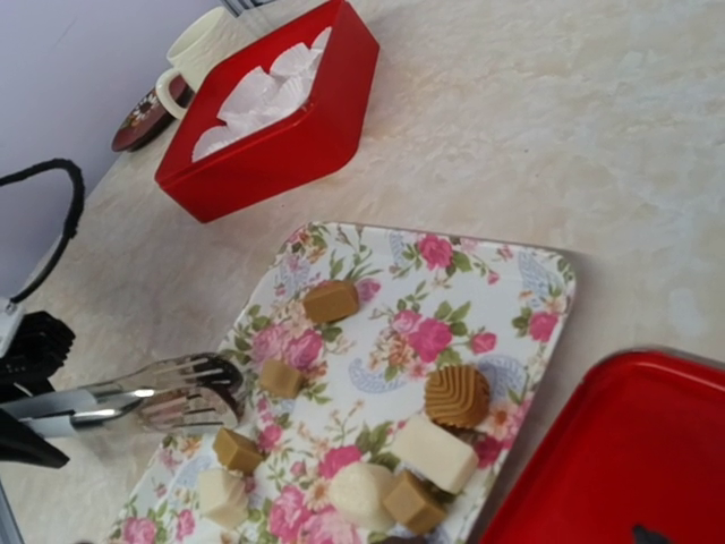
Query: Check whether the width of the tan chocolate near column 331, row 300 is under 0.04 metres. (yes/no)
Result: Yes
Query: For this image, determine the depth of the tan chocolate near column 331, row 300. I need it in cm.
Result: About 33.2 centimetres from the camera.
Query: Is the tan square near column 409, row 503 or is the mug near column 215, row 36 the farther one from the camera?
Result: That would be the mug.
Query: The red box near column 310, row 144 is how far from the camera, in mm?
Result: Approximately 426 millimetres.
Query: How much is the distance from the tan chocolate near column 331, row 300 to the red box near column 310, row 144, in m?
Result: ~0.147 metres
